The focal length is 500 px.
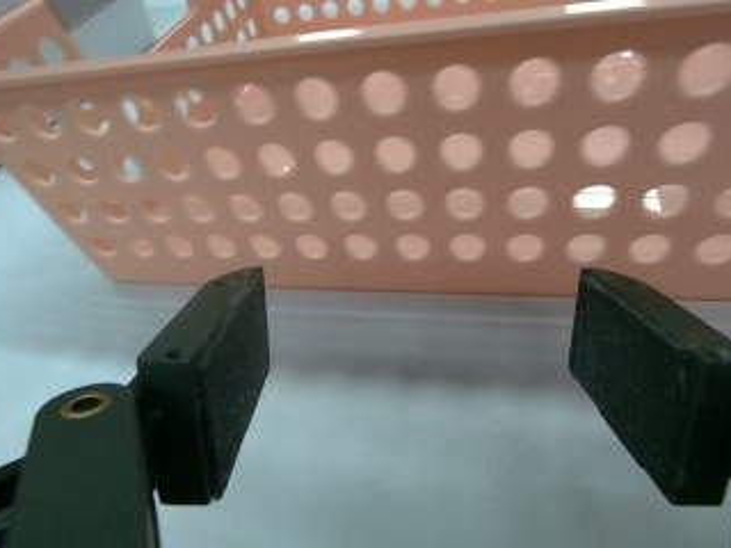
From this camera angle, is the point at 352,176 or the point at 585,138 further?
the point at 352,176

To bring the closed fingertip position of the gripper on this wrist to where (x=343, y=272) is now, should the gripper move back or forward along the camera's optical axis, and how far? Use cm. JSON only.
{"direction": "forward", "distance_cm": 3.9}

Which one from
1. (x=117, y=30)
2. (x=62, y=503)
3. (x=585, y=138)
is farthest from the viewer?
(x=117, y=30)

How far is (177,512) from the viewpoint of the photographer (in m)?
0.115

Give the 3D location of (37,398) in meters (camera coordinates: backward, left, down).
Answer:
(-0.156, 0.101, 0.039)

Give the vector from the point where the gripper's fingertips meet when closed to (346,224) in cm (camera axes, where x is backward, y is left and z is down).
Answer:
(-2.3, 1.7, -2.0)

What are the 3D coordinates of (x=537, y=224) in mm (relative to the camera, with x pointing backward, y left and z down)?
(-121, -43, -12)

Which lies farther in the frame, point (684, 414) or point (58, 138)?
point (58, 138)

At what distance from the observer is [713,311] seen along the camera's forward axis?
0.129 metres

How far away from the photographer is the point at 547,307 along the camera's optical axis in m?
0.141

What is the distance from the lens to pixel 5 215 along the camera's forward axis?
23.6cm

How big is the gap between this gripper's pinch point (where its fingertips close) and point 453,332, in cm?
3.4

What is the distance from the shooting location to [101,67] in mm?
109

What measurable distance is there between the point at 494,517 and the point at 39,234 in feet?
0.708

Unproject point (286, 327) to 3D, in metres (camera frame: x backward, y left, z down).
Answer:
(-0.155, 0.024, 0.017)

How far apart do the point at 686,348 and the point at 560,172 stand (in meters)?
0.053

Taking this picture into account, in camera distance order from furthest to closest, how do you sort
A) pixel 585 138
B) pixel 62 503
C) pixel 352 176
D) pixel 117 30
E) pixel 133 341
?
pixel 117 30 > pixel 133 341 > pixel 352 176 > pixel 585 138 > pixel 62 503

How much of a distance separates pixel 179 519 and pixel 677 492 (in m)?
0.102

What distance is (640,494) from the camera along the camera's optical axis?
0.340ft

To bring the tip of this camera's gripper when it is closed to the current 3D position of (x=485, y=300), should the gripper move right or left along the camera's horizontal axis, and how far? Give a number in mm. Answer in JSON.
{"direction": "right", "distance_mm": 24}

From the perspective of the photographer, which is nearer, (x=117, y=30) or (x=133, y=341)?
(x=133, y=341)

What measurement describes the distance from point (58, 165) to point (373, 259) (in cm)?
9.1

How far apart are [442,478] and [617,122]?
0.086 metres

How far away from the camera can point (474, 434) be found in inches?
4.73

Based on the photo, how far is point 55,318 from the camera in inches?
7.07

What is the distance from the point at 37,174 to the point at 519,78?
13.5 cm

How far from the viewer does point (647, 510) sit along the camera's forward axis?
102mm
